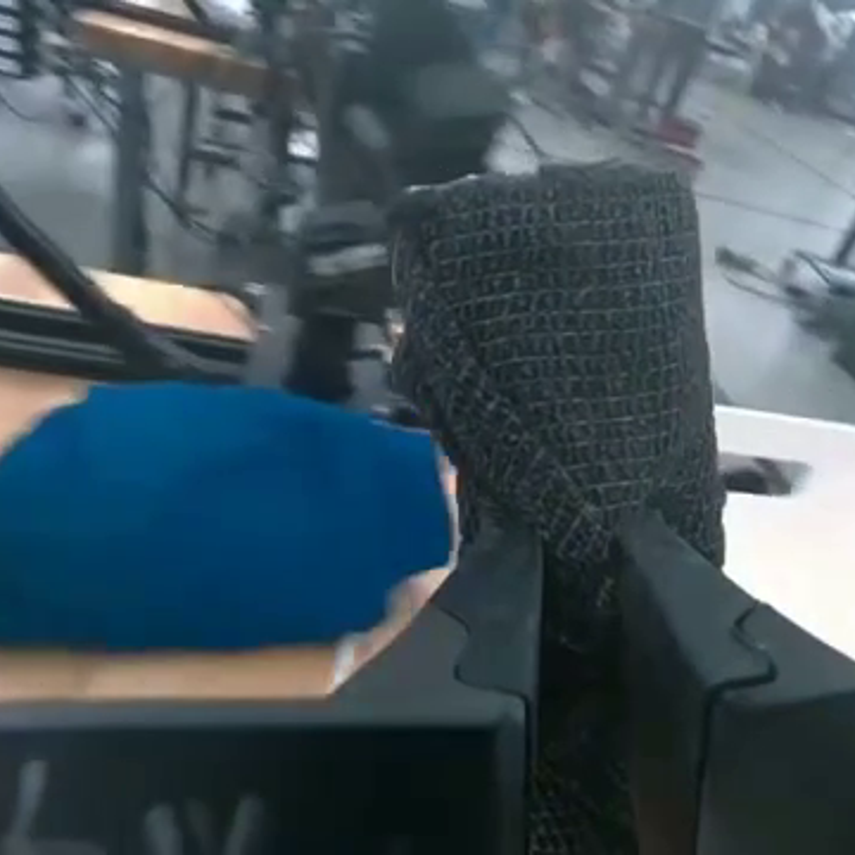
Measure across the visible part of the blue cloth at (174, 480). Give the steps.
Actual size ≈ 15.6 cm
Edges: (174, 383), (174, 647)
Size in pixels = 647 − 383 = 264 px
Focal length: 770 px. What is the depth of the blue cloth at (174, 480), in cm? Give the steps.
Depth = focal length × actual size ÷ size in pixels = 770 × 15.6 ÷ 264 = 45.5 cm
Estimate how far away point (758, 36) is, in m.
4.475
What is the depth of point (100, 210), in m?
2.528
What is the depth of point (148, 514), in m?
0.418
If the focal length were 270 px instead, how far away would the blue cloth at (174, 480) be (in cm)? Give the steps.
Depth = focal length × actual size ÷ size in pixels = 270 × 15.6 ÷ 264 = 16.0 cm
